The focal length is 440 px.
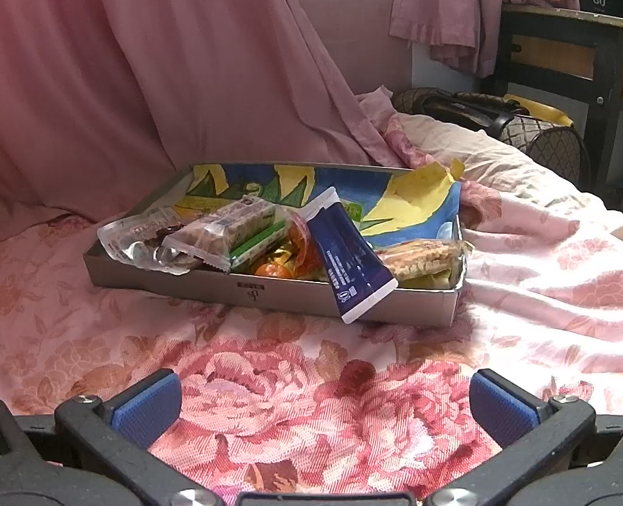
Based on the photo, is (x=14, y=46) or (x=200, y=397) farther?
(x=14, y=46)

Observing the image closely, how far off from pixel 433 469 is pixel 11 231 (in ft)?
1.83

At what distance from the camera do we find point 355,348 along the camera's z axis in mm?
334

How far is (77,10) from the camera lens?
19.80 inches

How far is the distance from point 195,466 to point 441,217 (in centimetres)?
35.0

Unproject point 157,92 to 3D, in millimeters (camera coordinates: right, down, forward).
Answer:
(-224, -235, 593)

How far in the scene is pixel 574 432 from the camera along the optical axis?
67mm

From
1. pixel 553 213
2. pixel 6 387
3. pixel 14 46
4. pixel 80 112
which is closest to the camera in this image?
pixel 6 387

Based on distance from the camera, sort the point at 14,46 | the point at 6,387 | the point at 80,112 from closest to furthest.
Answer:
the point at 6,387
the point at 14,46
the point at 80,112

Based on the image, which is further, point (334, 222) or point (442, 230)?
point (442, 230)

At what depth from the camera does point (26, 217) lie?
0.52 m

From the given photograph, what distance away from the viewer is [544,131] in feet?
1.89

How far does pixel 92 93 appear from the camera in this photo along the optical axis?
55.9cm

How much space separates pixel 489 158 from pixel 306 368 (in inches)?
14.21

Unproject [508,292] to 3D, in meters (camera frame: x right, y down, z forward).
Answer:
(0.178, 0.036, 0.376)

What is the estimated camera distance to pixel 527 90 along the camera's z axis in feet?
2.75

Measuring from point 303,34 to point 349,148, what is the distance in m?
0.19

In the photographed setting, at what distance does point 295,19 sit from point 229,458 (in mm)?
571

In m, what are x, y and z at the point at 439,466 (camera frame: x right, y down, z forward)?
(0.076, 0.127, 0.236)

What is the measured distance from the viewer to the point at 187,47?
23.74 inches

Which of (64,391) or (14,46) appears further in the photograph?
(14,46)

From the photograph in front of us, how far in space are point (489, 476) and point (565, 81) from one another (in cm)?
90.6

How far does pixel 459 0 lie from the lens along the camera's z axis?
71.7cm
